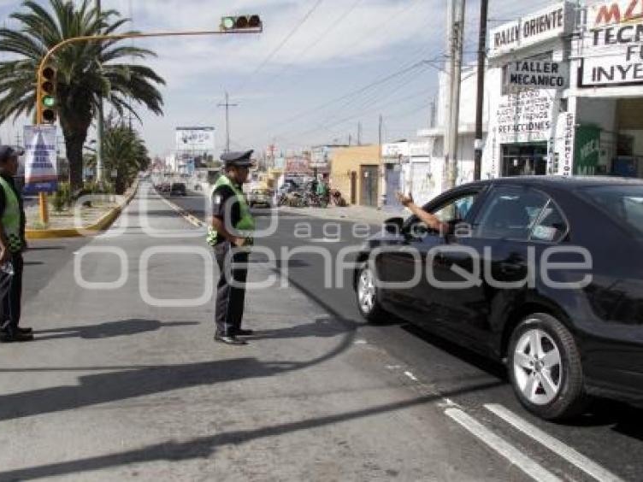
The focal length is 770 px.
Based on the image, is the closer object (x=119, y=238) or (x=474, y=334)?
(x=474, y=334)

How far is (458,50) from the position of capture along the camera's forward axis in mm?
24926

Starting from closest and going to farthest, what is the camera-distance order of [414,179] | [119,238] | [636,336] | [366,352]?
[636,336] < [366,352] < [119,238] < [414,179]

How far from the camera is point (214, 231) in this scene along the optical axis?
6.97 meters

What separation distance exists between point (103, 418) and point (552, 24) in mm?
20547

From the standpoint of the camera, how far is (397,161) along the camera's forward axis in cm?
4106

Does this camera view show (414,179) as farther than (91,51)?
Yes

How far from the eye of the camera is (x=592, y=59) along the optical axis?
20.9 meters

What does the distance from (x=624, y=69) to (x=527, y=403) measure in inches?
666

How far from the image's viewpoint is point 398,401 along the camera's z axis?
5.36 meters

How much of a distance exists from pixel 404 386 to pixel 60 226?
55.4ft

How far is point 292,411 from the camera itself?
511 centimetres

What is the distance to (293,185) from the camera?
53.0 meters

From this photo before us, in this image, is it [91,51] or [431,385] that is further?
[91,51]

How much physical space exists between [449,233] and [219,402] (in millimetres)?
2380

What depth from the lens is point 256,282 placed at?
36.9 ft

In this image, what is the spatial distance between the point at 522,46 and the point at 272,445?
863 inches

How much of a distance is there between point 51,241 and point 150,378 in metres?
12.9

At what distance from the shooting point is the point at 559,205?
5.24 meters

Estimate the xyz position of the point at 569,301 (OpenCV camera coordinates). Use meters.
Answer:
(1.51, 0.37, 4.69)

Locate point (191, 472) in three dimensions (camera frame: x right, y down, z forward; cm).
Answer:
(-69, 122, 407)

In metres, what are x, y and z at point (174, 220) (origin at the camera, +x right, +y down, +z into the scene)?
(-5.34, -0.76, 27.87)

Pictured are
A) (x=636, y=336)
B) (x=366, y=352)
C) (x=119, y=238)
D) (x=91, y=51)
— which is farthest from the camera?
(x=91, y=51)
